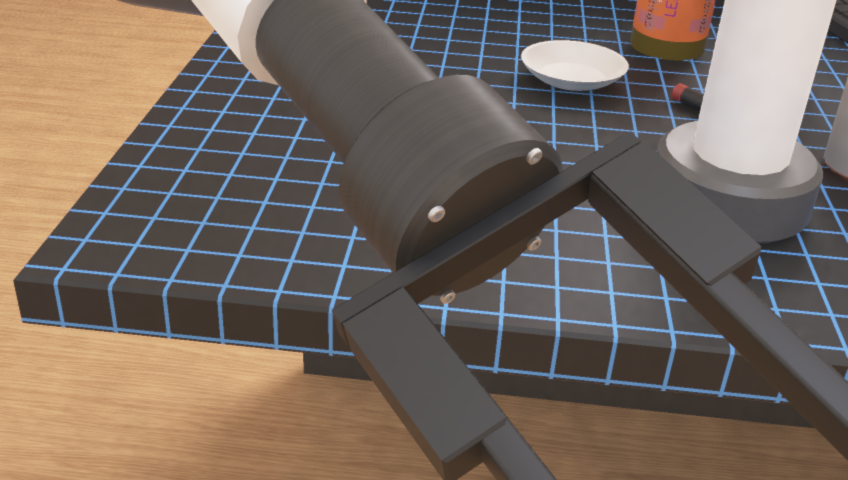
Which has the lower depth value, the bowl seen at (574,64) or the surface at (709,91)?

surface at (709,91)

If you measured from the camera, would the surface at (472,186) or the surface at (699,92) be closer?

surface at (472,186)

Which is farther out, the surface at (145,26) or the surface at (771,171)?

surface at (145,26)

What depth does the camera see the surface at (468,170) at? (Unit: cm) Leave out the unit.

27.1

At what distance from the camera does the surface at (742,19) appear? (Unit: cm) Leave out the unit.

49.4

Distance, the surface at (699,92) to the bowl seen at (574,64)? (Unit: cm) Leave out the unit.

9.9

